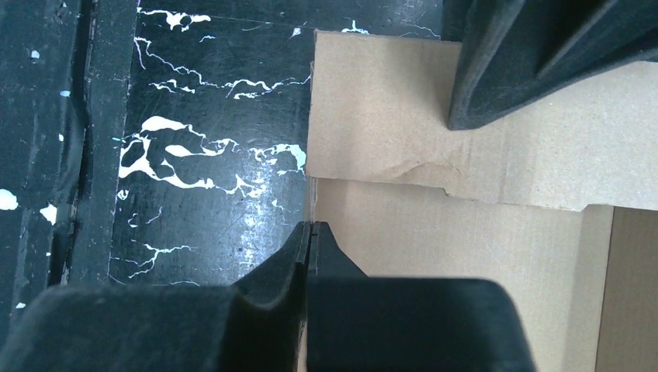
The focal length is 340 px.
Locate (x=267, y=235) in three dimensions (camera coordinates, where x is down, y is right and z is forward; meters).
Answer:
(0.028, -0.037, 0.200)

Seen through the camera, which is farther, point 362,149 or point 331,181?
point 331,181

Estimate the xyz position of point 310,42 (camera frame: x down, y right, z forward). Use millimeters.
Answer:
(-87, -11, 198)

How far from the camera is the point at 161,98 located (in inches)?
7.89

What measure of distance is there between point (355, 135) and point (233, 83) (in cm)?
10.2

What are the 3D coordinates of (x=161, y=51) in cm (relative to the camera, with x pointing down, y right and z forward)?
(-8.3, -10.1, 20.0)

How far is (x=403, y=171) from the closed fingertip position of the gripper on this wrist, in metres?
0.047

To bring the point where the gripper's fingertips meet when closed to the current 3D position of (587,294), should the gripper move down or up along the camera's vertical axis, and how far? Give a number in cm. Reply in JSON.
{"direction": "down", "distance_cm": 4.2}

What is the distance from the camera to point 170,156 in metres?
0.200

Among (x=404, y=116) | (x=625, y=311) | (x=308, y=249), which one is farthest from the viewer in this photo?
(x=625, y=311)

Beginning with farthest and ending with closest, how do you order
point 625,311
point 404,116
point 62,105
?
point 62,105 > point 625,311 > point 404,116

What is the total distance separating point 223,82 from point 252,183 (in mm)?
62

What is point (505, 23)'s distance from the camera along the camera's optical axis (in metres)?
0.075

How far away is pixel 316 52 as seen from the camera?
0.136 metres

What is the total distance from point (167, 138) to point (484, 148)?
173 millimetres

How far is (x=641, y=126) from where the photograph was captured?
135 millimetres

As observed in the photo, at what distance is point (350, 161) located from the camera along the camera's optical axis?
135mm

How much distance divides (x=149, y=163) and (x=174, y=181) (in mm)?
19

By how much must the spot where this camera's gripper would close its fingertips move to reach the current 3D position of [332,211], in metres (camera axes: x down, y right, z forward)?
(-0.005, 0.010, 0.047)

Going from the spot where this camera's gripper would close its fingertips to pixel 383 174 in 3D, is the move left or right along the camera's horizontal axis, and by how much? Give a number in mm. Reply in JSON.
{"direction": "right", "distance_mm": 30}

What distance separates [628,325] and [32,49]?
1.256 ft

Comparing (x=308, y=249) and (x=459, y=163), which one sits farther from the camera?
(x=459, y=163)

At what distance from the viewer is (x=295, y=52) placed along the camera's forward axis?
19.9cm

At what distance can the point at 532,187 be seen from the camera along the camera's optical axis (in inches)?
5.39

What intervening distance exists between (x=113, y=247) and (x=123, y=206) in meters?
0.026

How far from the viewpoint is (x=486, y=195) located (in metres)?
0.137

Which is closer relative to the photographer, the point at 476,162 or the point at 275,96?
the point at 476,162
